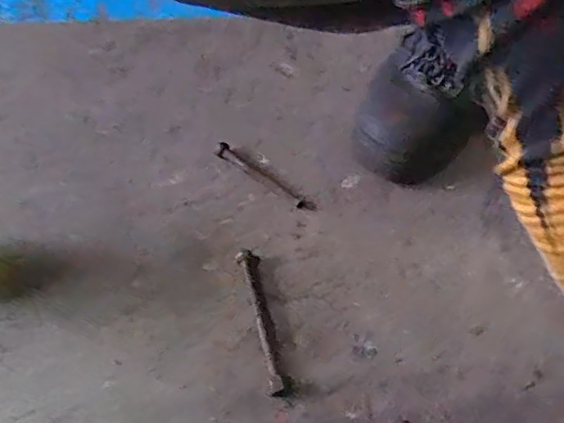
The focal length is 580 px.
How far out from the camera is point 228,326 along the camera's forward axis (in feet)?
1.506

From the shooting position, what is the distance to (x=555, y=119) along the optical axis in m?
0.217

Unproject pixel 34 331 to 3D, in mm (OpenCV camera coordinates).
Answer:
(-192, 94, 464)

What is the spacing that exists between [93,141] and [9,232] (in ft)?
0.374

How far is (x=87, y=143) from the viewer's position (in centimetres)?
55.1

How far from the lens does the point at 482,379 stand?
42.8cm

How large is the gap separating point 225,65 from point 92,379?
1.089 ft

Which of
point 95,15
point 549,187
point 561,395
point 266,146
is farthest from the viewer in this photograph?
point 95,15

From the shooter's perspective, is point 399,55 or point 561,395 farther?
point 399,55

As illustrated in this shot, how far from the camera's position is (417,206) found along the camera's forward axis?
19.98 inches

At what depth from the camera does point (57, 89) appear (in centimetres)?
58.2

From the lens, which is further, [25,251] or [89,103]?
[89,103]

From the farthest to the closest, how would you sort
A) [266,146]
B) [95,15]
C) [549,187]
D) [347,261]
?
1. [95,15]
2. [266,146]
3. [347,261]
4. [549,187]

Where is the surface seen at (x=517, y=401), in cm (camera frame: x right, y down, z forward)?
(17.5, 14.1, 41.8)

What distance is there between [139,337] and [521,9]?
36.9 centimetres

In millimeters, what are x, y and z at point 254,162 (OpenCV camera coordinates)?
(-24, -45, 535)

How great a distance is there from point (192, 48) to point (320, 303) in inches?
12.12

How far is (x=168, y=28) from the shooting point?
622mm

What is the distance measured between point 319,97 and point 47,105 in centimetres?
26.3

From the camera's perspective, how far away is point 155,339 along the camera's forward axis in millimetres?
457

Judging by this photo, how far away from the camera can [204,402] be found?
433mm

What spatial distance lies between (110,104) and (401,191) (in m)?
0.293

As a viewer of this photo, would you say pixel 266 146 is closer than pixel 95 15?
Yes
